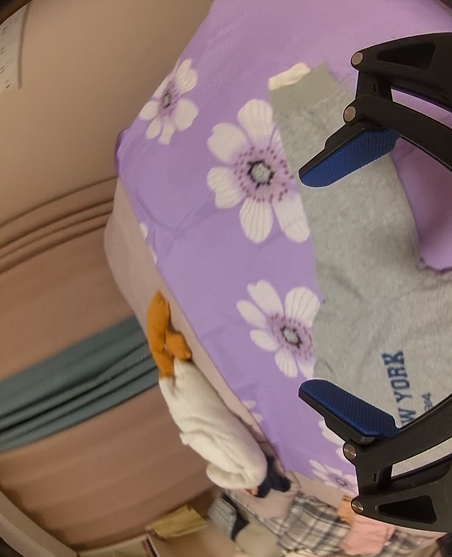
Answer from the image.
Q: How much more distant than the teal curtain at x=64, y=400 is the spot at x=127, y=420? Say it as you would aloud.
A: nineteen centimetres
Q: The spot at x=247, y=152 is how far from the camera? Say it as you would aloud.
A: thirty-two centimetres
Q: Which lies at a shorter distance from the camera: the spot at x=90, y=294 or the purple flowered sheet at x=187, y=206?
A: the purple flowered sheet at x=187, y=206
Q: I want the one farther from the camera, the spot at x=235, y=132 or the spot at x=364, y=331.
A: the spot at x=235, y=132
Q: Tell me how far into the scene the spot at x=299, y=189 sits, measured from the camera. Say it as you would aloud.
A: twenty-eight centimetres
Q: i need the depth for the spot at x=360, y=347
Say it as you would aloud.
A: twenty-eight centimetres
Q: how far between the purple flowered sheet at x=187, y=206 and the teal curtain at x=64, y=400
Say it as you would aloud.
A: one hundred twenty-seven centimetres
